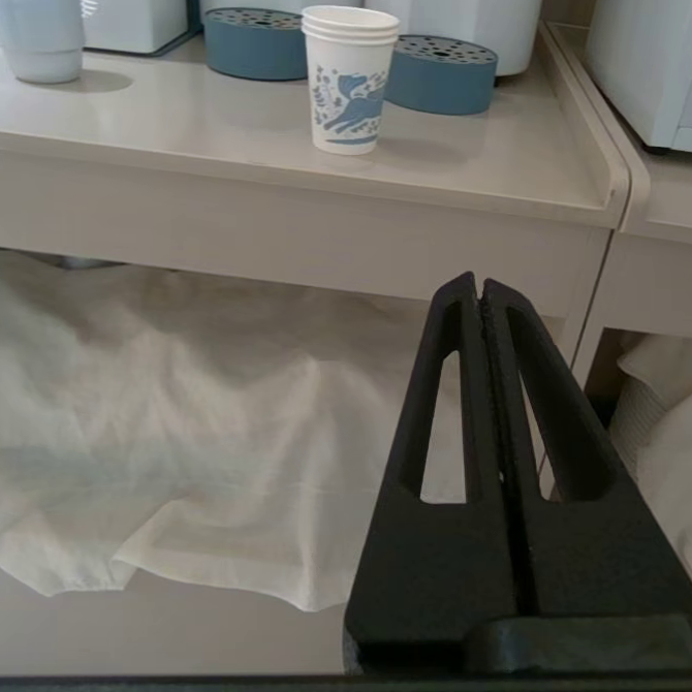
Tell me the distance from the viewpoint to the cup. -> Approximately 504mm.
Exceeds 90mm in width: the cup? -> No.
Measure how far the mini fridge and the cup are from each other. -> Around 280mm, point to point.
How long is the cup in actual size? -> Around 114mm long.
